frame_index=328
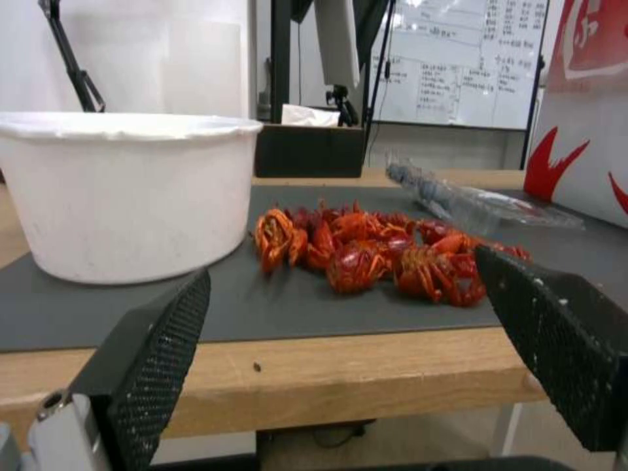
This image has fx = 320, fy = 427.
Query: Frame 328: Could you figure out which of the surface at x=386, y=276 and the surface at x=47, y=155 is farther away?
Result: The surface at x=386, y=276.
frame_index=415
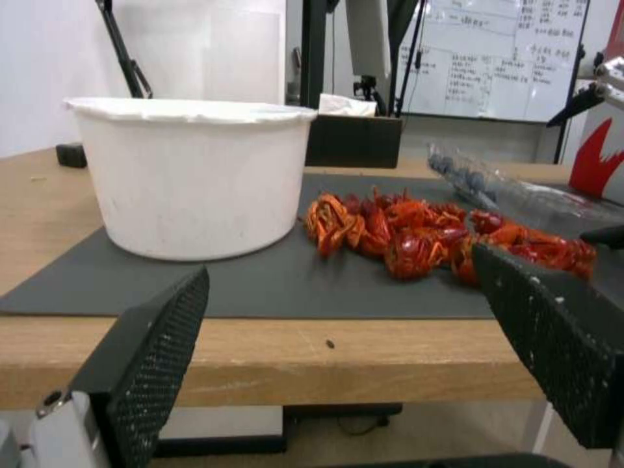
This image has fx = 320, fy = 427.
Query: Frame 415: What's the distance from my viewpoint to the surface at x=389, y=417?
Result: 126 centimetres.
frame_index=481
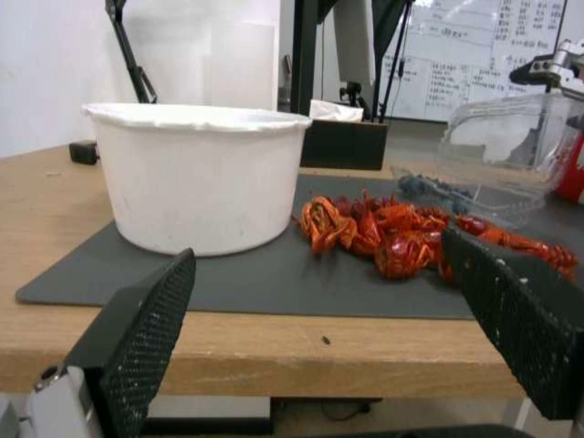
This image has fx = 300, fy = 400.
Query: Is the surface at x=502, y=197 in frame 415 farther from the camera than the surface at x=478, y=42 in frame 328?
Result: No.
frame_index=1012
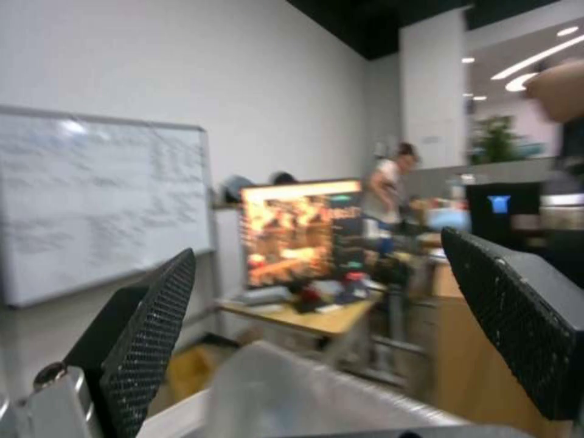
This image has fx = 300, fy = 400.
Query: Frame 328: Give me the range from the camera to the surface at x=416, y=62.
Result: 247 centimetres.
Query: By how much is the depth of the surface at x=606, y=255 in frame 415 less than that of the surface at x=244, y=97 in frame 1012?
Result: 306 centimetres.
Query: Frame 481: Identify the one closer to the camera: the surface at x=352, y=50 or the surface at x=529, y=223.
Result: The surface at x=529, y=223.
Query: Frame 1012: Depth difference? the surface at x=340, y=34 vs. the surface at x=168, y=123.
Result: 260 centimetres.
